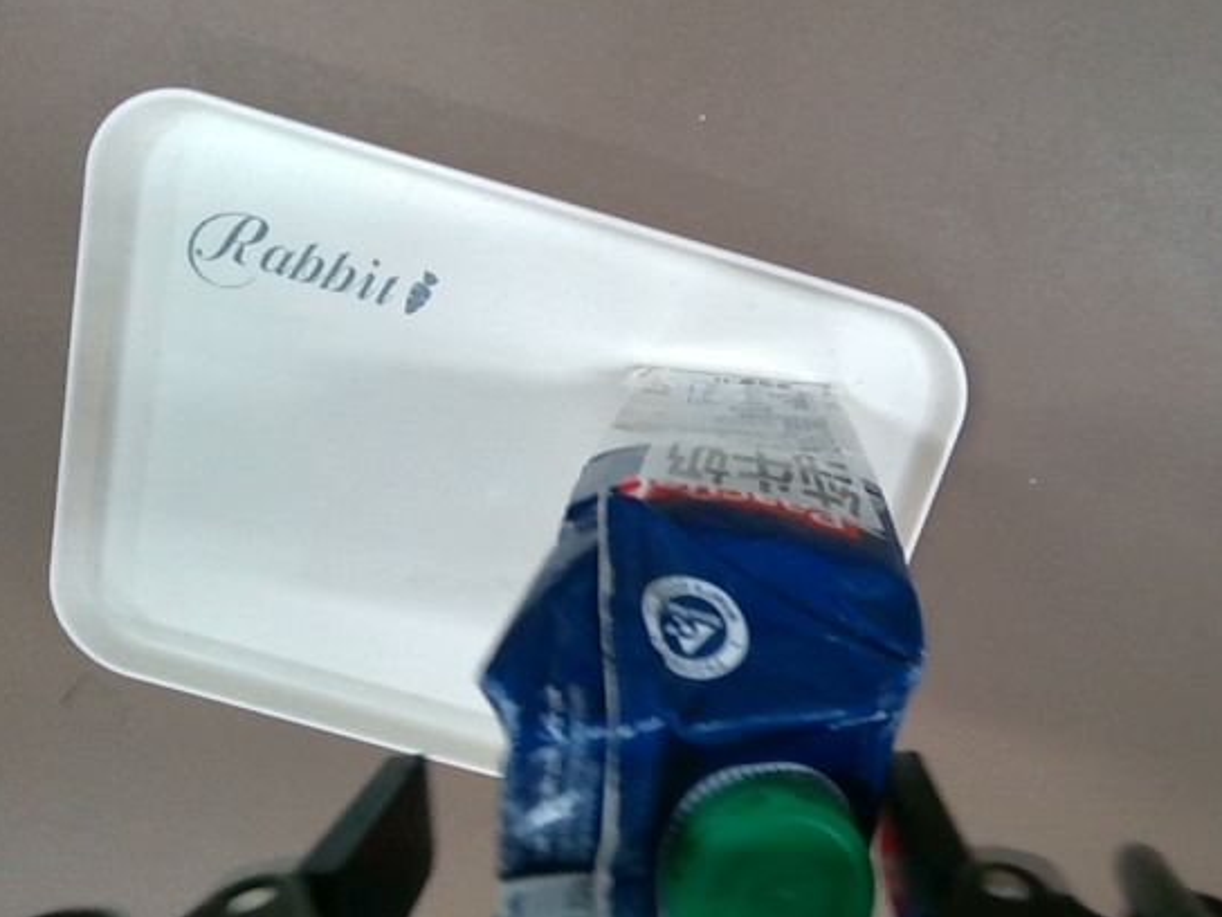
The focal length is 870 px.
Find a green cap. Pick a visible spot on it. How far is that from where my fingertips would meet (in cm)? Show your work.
Where the fingertips would meet: at (653, 776), depth ~ 16.4 cm
Green cap: at (767, 882), depth ~ 12.0 cm
Ahead = object depth - fingertip depth = 12.0 - 16.4 = -4.4 cm
Right of the fingertips ~ 1.9 cm
Down from the fingertips ~ -0.1 cm
Distance = sqrt(ahead**2 + right**2 + down**2) = sqrt((-4.4)**2 + 1.9**2 + (-0.1)**2) = 4.8 cm
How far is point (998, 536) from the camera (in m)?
0.33
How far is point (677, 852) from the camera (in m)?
0.12
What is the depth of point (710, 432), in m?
0.20
